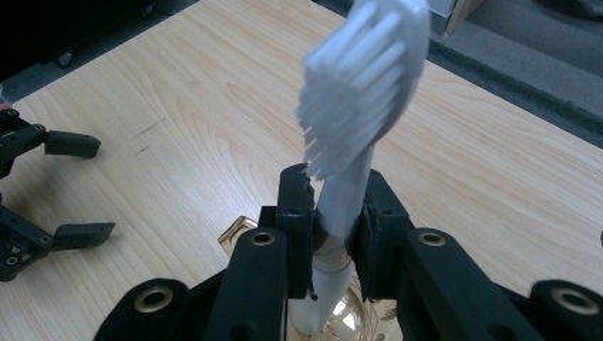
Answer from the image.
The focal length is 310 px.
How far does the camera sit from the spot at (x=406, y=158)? Roughly 0.290 m from the viewpoint.
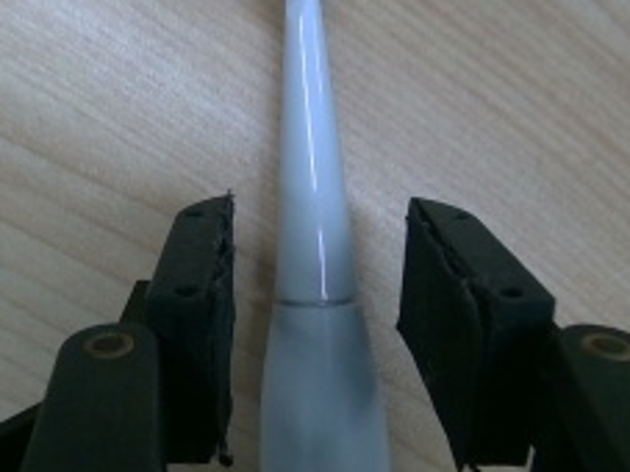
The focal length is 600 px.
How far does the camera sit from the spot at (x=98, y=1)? Roughly 0.114 m from the viewpoint.
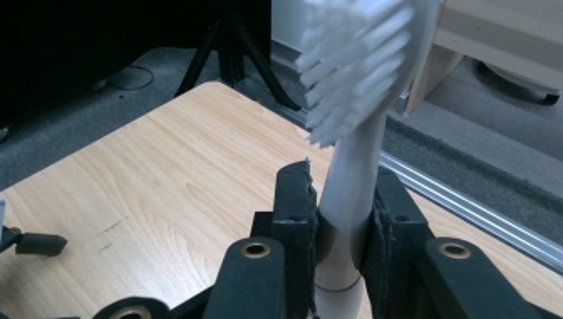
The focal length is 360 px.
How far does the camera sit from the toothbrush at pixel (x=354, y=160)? Roughly 0.076 m from the viewpoint.
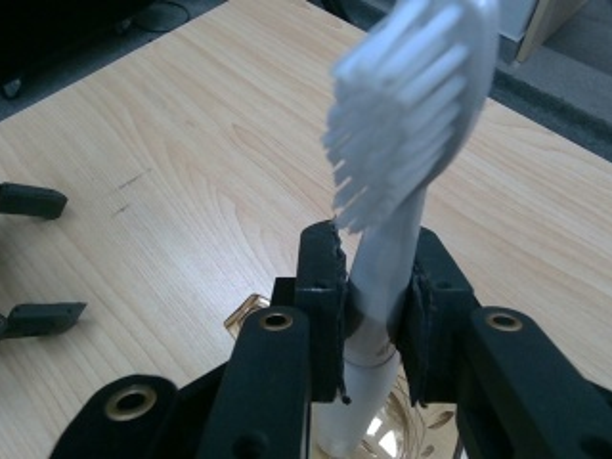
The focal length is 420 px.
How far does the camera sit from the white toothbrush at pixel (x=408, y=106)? Roughly 0.059 m from the viewpoint.
